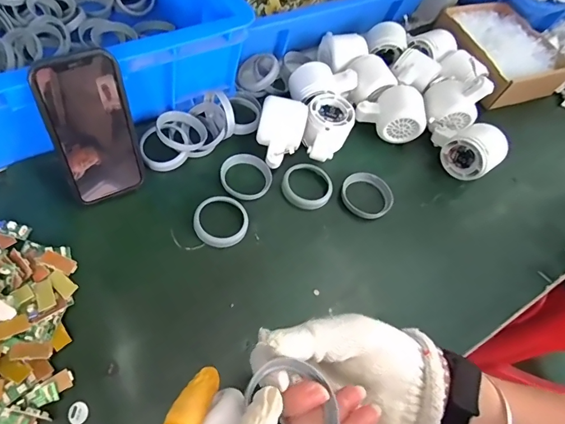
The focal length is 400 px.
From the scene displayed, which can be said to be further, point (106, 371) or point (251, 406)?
point (106, 371)

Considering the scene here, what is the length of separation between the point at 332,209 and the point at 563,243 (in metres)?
0.286

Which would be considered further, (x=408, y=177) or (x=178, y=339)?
(x=408, y=177)

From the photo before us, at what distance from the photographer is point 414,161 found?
54.7 cm

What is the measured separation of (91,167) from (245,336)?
0.226 metres

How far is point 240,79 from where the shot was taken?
553mm

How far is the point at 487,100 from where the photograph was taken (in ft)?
2.060

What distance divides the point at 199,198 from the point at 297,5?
1.113ft

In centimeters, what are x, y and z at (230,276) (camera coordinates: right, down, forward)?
(-5.5, 6.5, 41.0)

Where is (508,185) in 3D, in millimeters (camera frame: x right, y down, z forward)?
(288, -35, 562)

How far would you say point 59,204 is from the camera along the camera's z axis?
0.399 metres

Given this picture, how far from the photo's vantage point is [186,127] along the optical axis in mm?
488

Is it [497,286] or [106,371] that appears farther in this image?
[497,286]

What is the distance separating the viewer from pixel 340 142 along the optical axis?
1.599ft

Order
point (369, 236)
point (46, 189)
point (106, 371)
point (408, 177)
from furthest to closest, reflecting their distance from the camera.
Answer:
point (408, 177) > point (369, 236) > point (46, 189) > point (106, 371)

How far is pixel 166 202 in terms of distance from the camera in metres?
0.440

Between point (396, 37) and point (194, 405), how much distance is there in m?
0.550

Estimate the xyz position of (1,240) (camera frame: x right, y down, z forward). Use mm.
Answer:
(-279, 28, 372)

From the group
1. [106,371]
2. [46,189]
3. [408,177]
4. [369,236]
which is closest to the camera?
[106,371]

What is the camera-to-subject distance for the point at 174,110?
0.477 m

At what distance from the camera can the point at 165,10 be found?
56.9cm

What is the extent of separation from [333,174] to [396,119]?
0.106 metres

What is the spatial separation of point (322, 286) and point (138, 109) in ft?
0.966
